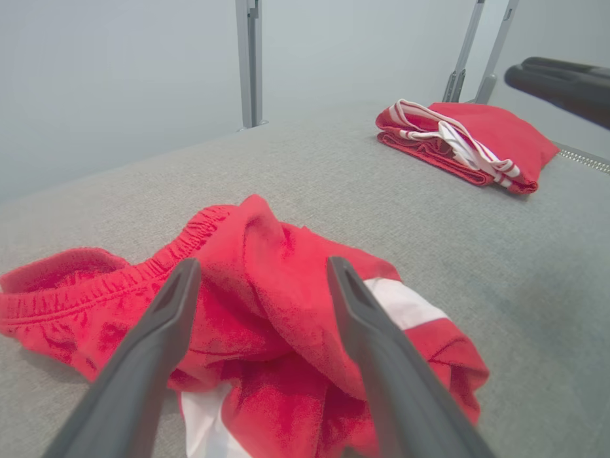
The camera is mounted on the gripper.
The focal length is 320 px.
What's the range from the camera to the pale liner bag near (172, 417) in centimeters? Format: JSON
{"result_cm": null}
Locate any garment and estimate the distance from the camera (centimeters). Format: JSON
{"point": [269, 308], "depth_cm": 11.9}
